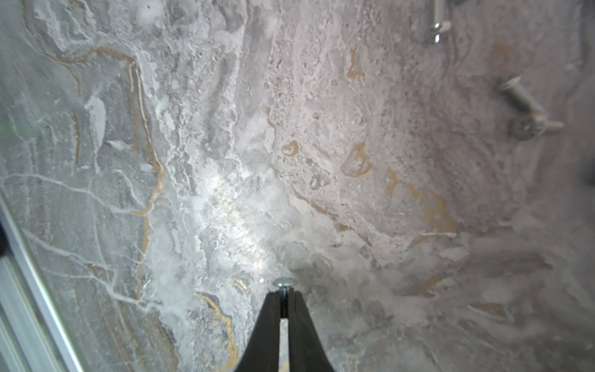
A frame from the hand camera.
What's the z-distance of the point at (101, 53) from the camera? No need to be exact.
11 cm
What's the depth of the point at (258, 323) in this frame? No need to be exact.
7 cm
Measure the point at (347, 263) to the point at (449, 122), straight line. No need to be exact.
8 cm
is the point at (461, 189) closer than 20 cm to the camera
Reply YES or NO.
YES
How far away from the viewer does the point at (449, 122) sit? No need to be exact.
10 cm
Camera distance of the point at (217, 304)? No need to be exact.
12 cm
